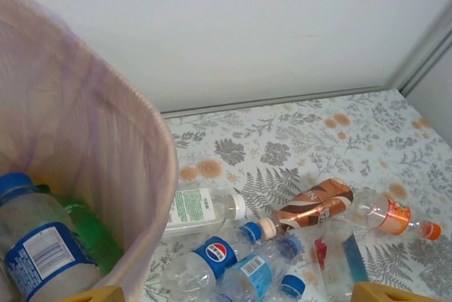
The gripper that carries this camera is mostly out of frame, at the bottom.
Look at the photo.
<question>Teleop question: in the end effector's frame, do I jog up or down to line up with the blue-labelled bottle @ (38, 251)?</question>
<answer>down</answer>
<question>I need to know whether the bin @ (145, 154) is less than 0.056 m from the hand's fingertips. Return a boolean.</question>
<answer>False</answer>
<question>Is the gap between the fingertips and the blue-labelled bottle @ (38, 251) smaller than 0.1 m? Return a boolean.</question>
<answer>False</answer>
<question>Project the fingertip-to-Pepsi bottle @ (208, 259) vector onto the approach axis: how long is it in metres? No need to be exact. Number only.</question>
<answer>0.23</answer>
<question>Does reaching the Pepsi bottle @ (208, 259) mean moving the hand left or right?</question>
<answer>left</answer>
